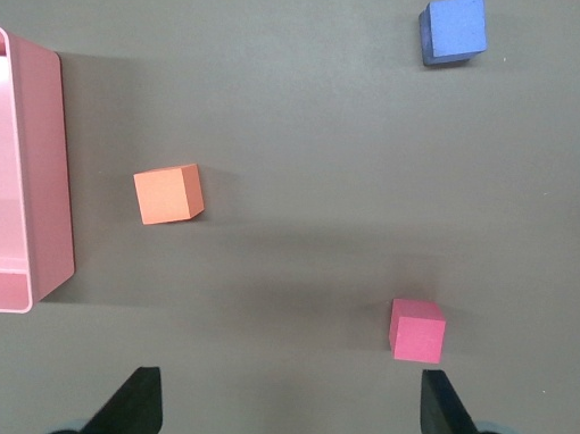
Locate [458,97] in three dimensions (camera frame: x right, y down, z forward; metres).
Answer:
(0.211, -0.150, 0.534)

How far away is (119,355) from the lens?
0.65 metres

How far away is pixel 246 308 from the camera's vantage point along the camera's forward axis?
618 millimetres

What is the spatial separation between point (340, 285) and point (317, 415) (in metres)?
0.20

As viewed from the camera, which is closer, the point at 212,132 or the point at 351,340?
the point at 212,132

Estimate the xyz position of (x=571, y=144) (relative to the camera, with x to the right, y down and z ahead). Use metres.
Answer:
(0.356, -0.091, 0.530)

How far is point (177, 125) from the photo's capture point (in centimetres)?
57.7

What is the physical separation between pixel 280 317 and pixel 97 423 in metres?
0.51

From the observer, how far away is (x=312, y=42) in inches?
21.23

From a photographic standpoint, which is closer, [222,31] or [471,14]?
[471,14]

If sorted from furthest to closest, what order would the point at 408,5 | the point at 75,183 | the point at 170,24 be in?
the point at 75,183 → the point at 170,24 → the point at 408,5

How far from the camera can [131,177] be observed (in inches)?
23.54

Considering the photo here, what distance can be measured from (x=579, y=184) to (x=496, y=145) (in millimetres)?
121

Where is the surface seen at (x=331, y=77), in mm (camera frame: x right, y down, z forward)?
(52, -174, 545)

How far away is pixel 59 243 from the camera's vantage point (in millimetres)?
591

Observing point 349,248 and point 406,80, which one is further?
point 349,248

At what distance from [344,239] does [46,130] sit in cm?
39.3

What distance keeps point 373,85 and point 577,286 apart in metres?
0.38

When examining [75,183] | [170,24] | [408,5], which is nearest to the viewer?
[408,5]

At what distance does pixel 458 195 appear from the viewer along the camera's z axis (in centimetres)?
55.8

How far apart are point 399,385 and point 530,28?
500 millimetres

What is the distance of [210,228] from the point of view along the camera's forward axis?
0.60 m

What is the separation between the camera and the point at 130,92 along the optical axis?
575 mm
